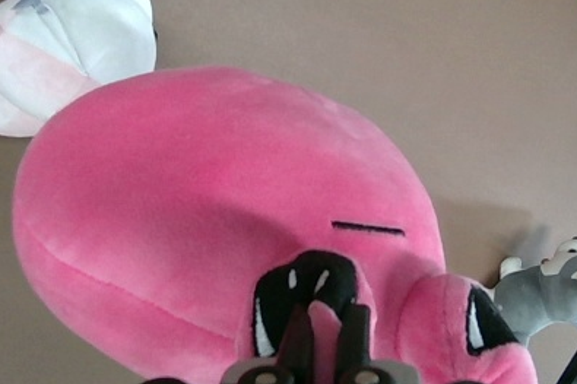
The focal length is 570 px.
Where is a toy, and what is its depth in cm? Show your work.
Location: (215, 210)
Edge pixels: (12, 221), (442, 242)
Size in pixels = sqrt((442 - 12)**2 + (242 - 221)**2) = 431 px
True size ~ 15.2 cm
Depth = focal length * true size / size in pixels = 570 * 15.2 / 431 = 20.1 cm
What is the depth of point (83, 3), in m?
0.341
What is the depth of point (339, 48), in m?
0.627
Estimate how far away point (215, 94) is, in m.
0.218
